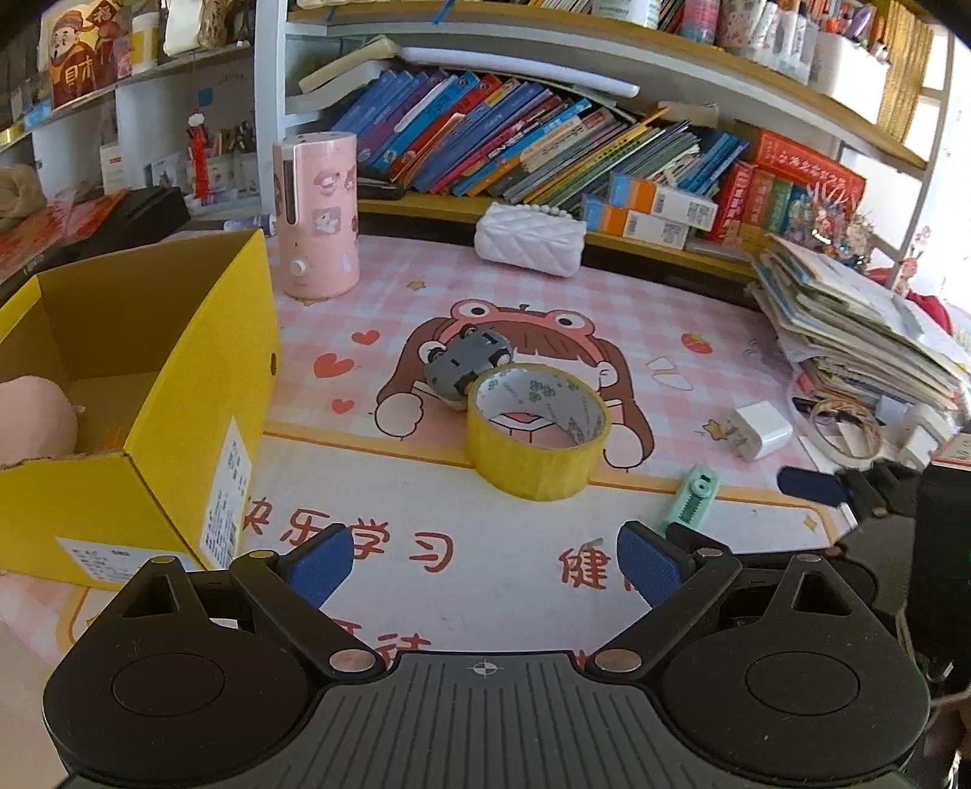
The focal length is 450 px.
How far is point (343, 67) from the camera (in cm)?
47.0
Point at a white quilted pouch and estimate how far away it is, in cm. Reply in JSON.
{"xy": [528, 240], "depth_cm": 49.0}
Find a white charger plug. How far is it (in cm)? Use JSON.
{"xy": [759, 430], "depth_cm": 31.8}
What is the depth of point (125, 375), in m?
0.322
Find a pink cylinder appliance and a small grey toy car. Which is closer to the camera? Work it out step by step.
Pink cylinder appliance: at (316, 215), depth ≈ 37.7 cm
Small grey toy car: at (465, 361), depth ≈ 31.0 cm
Comparison: 31.0 < 37.7
Closer: small grey toy car
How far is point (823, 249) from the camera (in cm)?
50.7
